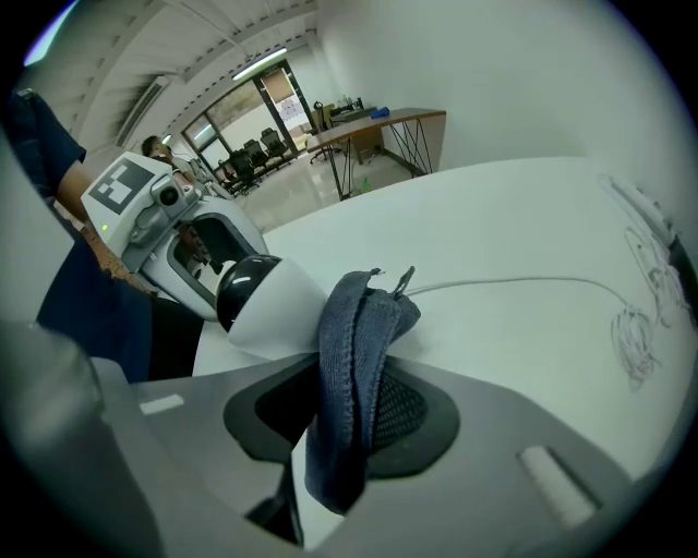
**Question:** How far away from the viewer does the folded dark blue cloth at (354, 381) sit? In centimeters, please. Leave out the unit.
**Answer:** 7.6

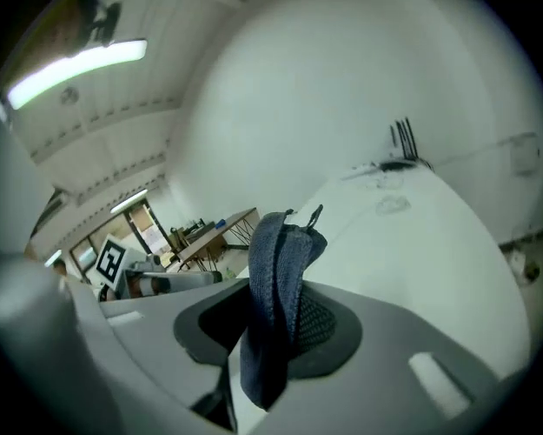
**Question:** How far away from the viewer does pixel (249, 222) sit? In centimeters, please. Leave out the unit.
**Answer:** 170.4

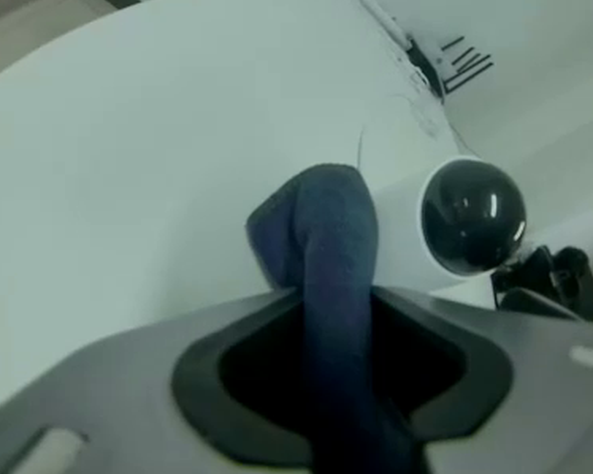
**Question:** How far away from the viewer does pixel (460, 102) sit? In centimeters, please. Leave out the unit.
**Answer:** 80.3

